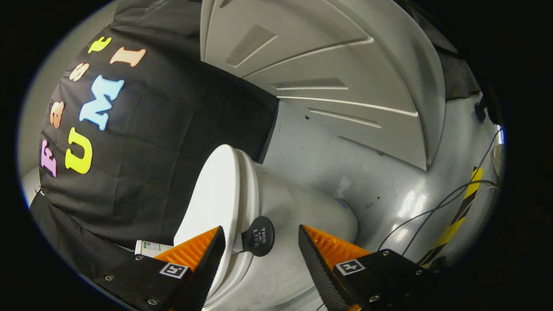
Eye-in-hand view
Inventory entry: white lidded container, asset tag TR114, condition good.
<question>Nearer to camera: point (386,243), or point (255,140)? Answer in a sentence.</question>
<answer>It's point (386,243).</answer>
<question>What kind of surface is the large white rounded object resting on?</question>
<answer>It is resting on a smooth grey floor.</answer>
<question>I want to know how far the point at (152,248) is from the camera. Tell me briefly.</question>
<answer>About 0.346 metres from the camera.</answer>
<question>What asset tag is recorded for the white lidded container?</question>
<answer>TR114</answer>
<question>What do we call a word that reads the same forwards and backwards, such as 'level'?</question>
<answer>A word that reads the same in both directions is called a palindrome.</answer>
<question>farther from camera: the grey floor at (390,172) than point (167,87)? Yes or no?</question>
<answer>No</answer>
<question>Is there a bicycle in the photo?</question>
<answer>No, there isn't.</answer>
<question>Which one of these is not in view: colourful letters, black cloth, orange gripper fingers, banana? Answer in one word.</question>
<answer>Banana</answer>
